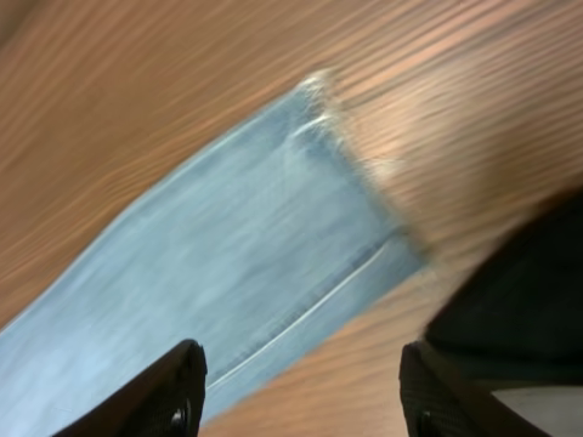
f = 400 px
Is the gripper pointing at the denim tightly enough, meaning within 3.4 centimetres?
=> nope
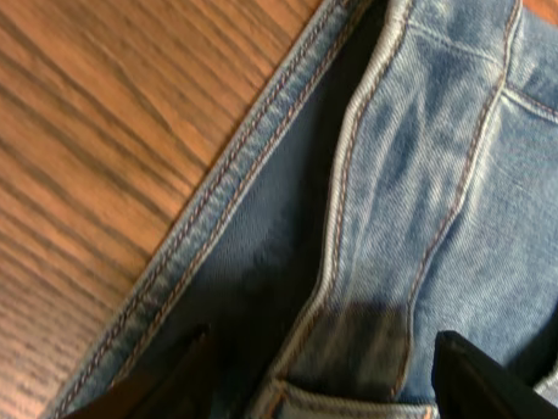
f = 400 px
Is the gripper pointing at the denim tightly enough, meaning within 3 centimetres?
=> nope
